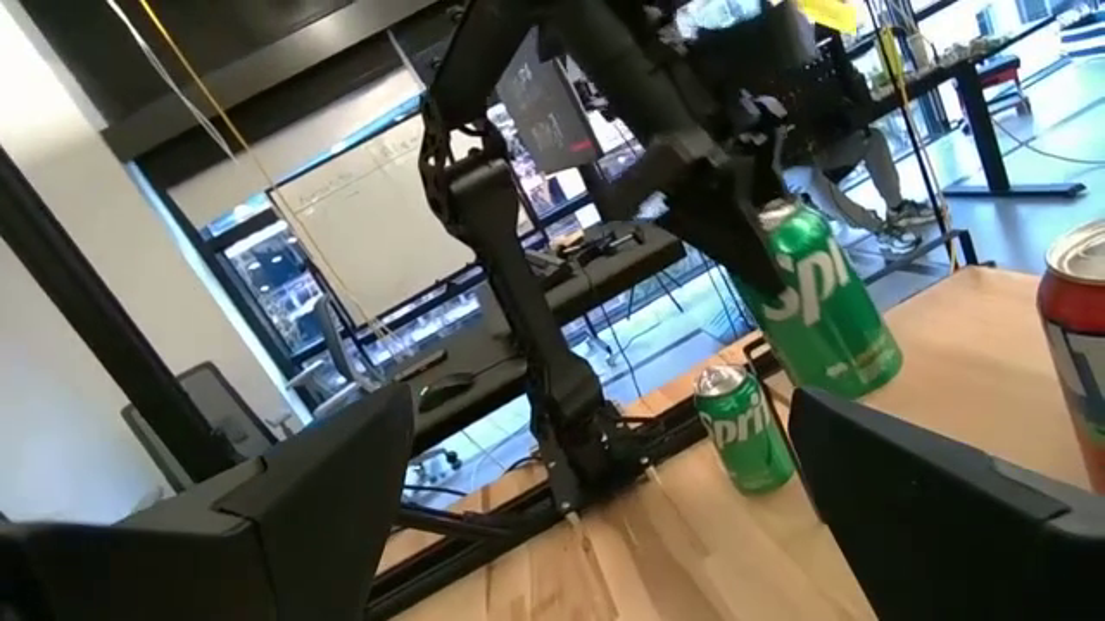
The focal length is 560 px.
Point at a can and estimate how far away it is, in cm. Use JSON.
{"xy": [731, 402], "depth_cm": 51.2}
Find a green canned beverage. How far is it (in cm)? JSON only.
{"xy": [822, 326], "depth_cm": 32.0}
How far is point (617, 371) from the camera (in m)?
3.10
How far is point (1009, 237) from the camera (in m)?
2.44
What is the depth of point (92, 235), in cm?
288.0
